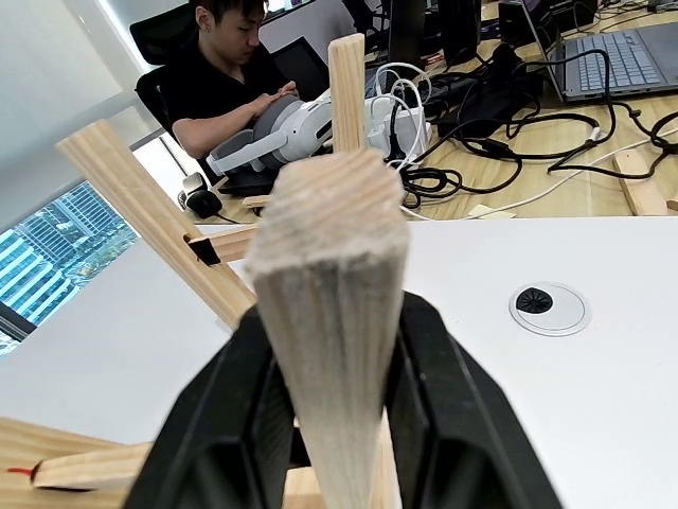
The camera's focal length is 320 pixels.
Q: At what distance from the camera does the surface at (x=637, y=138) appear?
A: I'd estimate 15.9 inches.
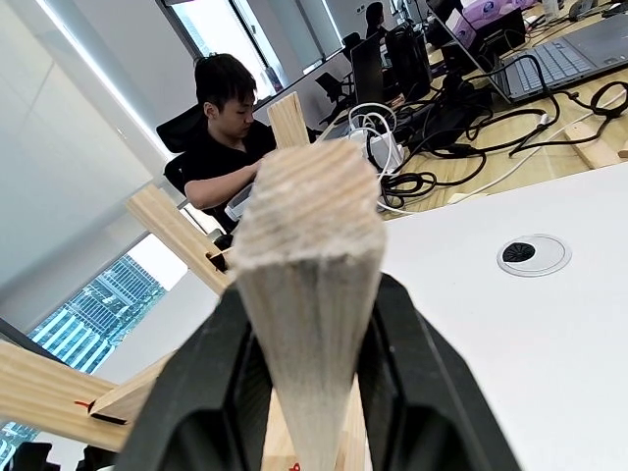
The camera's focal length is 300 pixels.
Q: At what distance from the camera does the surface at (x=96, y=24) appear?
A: I'd estimate 52.2 inches.
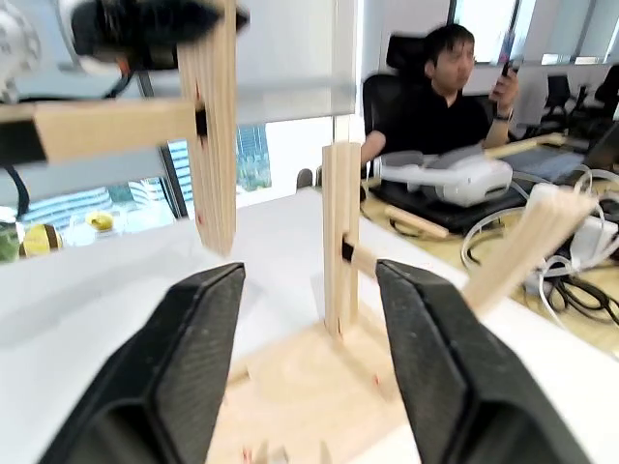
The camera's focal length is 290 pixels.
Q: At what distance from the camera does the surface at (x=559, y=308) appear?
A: I'd estimate 15.9 inches.
